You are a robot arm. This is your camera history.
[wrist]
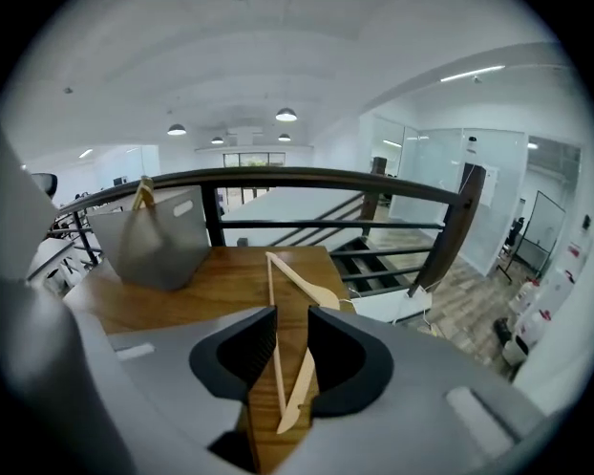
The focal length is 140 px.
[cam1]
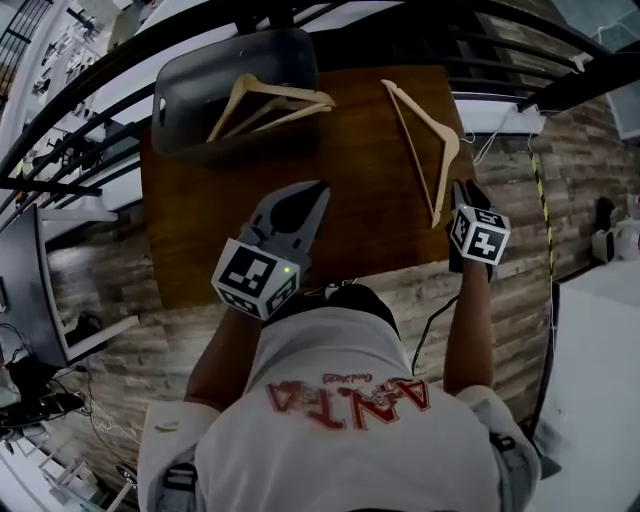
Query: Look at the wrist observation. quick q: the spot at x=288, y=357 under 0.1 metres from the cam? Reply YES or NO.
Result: NO
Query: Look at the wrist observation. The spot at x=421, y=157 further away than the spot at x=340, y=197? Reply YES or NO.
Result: YES
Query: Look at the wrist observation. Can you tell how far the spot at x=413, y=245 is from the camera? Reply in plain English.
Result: Approximately 2.28 metres.
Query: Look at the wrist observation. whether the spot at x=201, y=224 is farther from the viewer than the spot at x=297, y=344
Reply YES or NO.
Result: YES
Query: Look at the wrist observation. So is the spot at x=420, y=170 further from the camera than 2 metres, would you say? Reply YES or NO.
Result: YES
